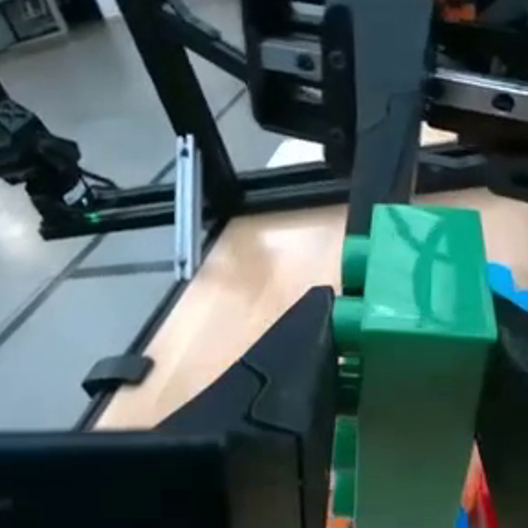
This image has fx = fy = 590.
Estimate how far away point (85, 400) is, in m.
0.481
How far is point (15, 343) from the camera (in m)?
2.113
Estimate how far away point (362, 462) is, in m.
0.094
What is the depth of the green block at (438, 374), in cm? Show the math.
True size ≈ 1.9 cm
Edges: (359, 362), (482, 382)
Size in the image = √((482 − 359)² + (382 − 362)²) = 125 px
Distance from the camera = focal length × true size ÷ size in the image = 590 × 1.9 ÷ 125 = 9.0 cm
